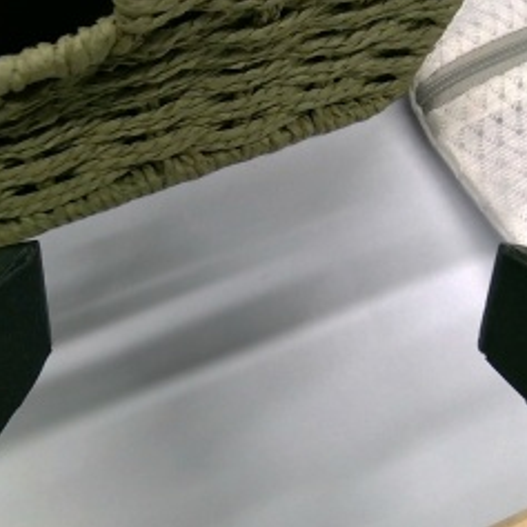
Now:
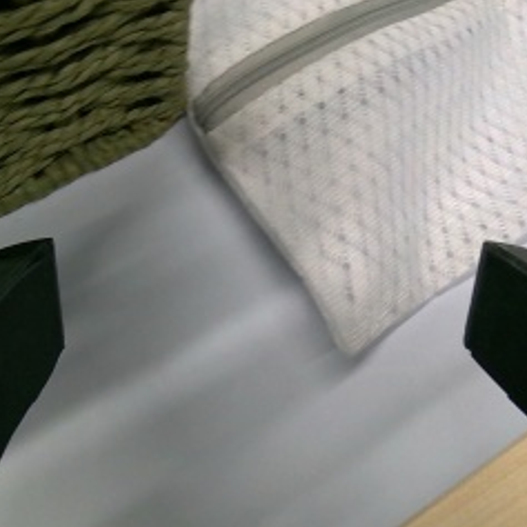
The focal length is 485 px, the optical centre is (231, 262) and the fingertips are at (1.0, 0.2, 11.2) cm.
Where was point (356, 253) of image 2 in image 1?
out of view
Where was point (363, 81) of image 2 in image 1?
out of view
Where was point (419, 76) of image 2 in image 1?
out of view
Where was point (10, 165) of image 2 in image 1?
[269, 115]
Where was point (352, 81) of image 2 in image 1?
out of view
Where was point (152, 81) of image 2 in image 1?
[401, 57]
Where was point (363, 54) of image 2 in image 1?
out of view
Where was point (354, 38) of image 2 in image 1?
out of view
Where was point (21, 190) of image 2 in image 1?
[268, 139]
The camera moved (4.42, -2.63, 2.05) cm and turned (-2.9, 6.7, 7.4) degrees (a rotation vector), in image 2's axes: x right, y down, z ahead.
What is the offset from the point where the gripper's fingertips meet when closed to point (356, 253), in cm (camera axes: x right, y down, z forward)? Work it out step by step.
In image 1: out of view, so can't triangulate
Depth ≈ 14.0 cm
Right of the camera = (x - centre x) × depth / focal length = (356 - 231) × 14.0 / 485 = 3.6 cm
Down from the camera = (y - centre y) × depth / focal length = (253 - 262) × 14.0 / 485 = -0.3 cm
From the fingertips = (right, down, depth) - fingertips = (3.6, -0.3, 14.0) - (1.0, 0.2, 11.2) = (2.6, -0.5, 2.8) cm
Is that point where the fingertips would close? no
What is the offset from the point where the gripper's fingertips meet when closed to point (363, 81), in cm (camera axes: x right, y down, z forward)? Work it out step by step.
In image 1: out of view, so can't triangulate
Depth ≈ 14.7 cm
Right of the camera = (x - centre x) × depth / focal length = (363 - 231) × 14.7 / 485 = 4.0 cm
Down from the camera = (y - centre y) × depth / focal length = (81 - 262) × 14.7 / 485 = -5.5 cm
From the fingertips = (right, down, depth) - fingertips = (4.0, -5.5, 14.7) - (1.0, 0.2, 11.2) = (3.0, -5.7, 3.5) cm
Is that point where the fingertips would close? no
